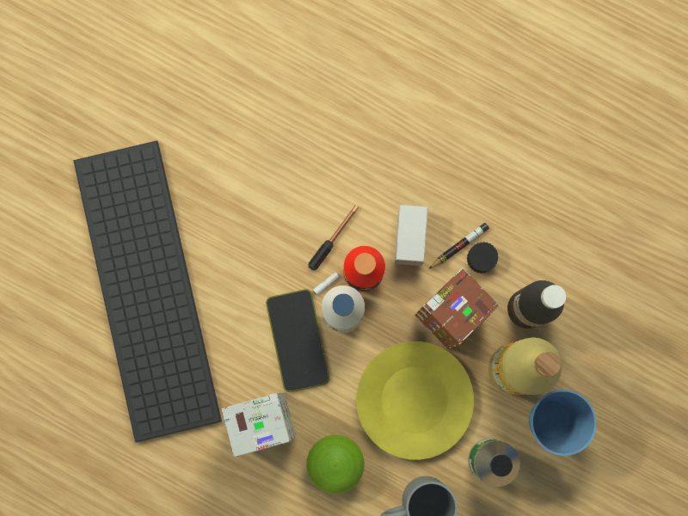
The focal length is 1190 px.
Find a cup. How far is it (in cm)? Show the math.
Pixel: (562, 422)
Edges: (540, 445), (585, 400)
Size in pixels = √((585 − 540)² + (445 − 400)²) = 64 px
Actual size ≈ 9.6 cm
Depth = focal length × actual size ÷ size in pixels = 1190 × 9.6 ÷ 64 = 178.5 cm
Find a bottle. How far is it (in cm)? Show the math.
Pixel: (364, 268)
Edges: (364, 246), (364, 291)
Size in pixels = 291 − 246 = 45 px
Actual size ≈ 6.8 cm
Depth = focal length × actual size ÷ size in pixels = 1190 × 6.8 ÷ 45 = 179.8 cm
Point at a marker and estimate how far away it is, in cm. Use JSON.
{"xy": [460, 244], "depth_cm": 179.1}
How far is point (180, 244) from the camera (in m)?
1.789
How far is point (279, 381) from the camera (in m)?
1.779
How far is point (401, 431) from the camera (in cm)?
176.7
